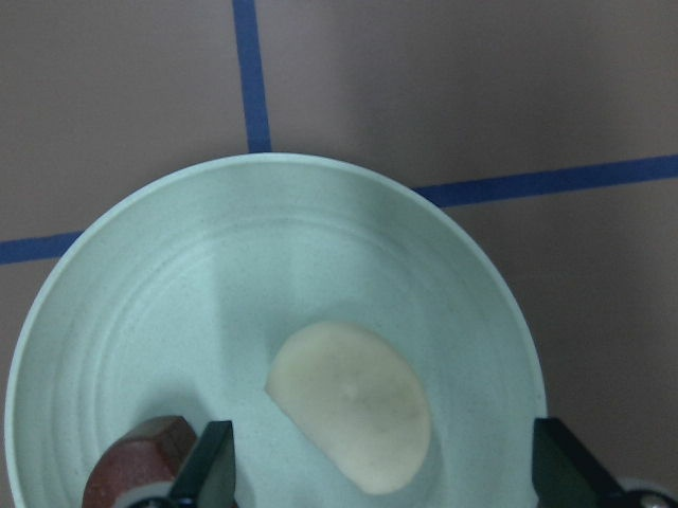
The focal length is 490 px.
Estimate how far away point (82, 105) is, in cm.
21.2
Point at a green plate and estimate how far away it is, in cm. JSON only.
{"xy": [165, 312], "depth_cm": 20.1}
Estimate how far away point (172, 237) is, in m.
0.196
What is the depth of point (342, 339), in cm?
17.0
